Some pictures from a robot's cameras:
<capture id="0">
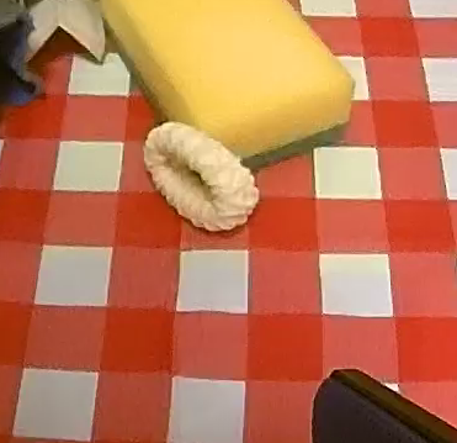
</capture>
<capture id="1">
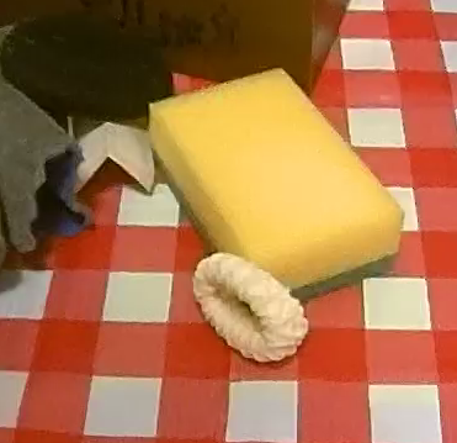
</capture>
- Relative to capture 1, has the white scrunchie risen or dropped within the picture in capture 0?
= risen
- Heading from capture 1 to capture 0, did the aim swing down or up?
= down
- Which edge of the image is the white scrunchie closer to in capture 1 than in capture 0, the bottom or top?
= bottom
